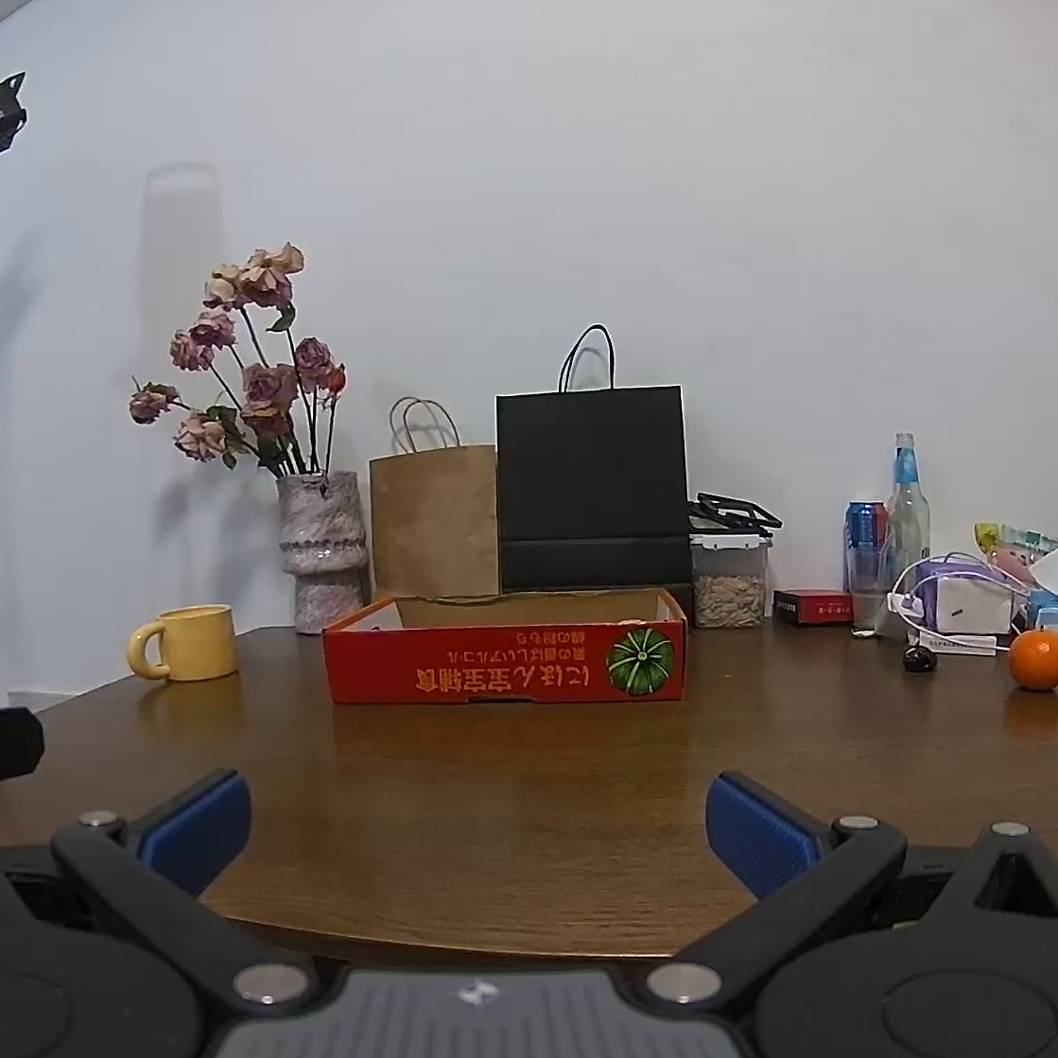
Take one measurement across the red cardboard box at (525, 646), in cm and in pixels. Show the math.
Real span ≈ 32.3 cm
Opposite edges: (324, 650), (685, 644)
Span in the image = √((685 - 324)² + (650 - 644)²) = 361 px
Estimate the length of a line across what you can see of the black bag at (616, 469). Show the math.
Real span ≈ 25.0 cm
Opposite edges: (498, 476), (685, 466)
Span in the image = √((685 - 498)² + (476 - 466)²) = 187 px
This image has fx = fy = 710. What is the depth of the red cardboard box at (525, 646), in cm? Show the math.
Distance = focal length × real span / span in the image = 710 × 32.3 / 361 = 63.5 cm
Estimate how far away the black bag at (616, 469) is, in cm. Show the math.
Distance = focal length × real span / span in the image = 710 × 25.0 / 187 = 94.9 cm
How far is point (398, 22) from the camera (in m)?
0.95
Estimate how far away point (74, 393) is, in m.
1.21
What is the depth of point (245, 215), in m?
1.08
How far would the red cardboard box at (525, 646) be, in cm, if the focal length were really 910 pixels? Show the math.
Distance = focal length × real span / span in the image = 910 × 32.3 / 361 = 81.4 cm
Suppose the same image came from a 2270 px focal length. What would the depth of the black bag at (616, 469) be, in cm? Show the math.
Distance = focal length × real span / span in the image = 2270 × 25.0 / 187 = 303.5 cm
